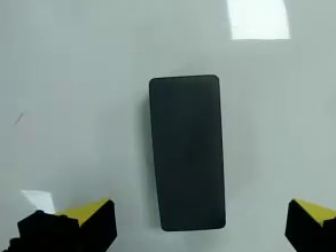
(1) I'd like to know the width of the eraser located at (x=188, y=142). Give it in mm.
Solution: Roughly 46mm.
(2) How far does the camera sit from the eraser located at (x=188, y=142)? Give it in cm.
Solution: 15.7cm or so.
